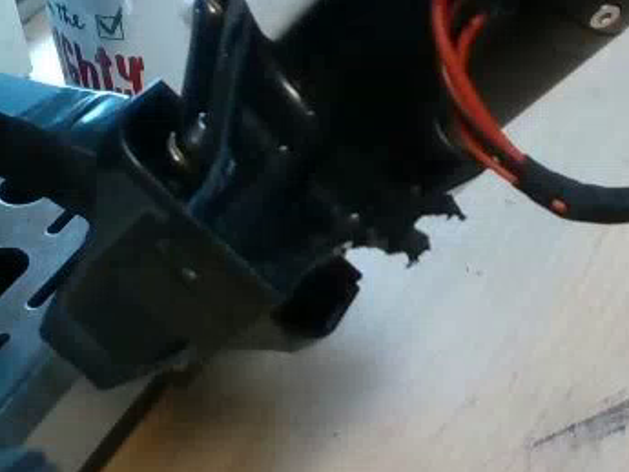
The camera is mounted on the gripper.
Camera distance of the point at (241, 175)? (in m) About 0.240 meters.
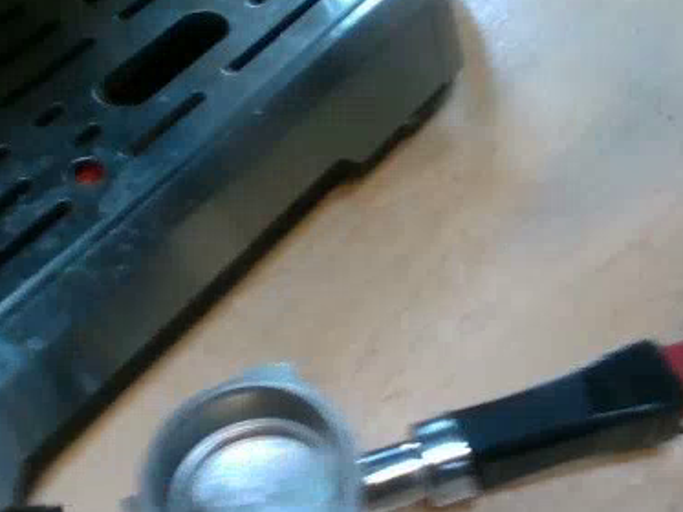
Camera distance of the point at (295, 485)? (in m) About 0.310 meters.
